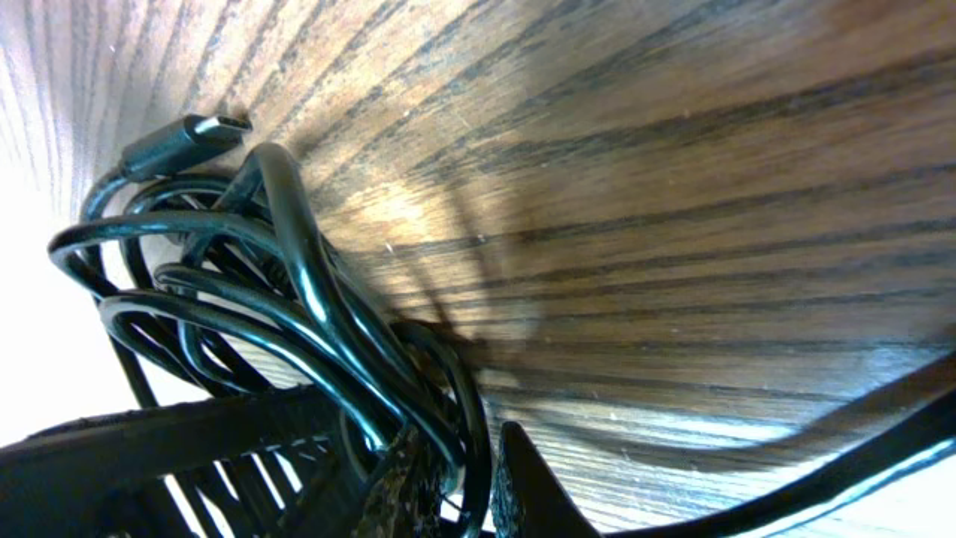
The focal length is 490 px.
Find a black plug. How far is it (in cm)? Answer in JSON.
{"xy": [197, 136], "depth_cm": 10.5}
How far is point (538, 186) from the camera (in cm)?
7.0
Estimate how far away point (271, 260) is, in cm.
11.3
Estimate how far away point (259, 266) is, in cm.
11.7
